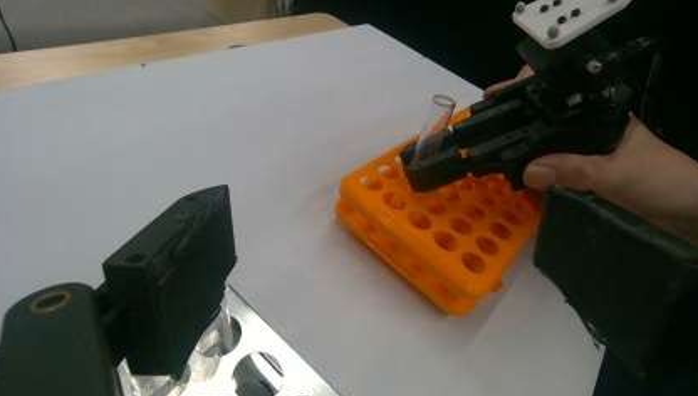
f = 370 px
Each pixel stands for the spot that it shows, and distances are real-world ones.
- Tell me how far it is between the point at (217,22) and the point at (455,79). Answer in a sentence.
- I'd say 189.5 centimeters.
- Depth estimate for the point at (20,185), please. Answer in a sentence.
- I'd estimate 25.3 centimeters.
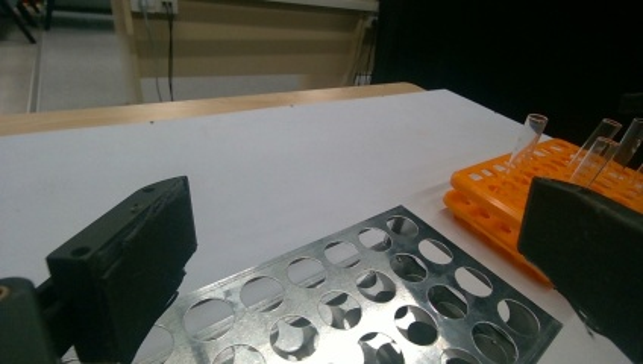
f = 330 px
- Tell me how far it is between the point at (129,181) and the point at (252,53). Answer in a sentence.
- I'd say 149.2 centimeters.
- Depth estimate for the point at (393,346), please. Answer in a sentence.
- I'd estimate 12.8 centimeters.
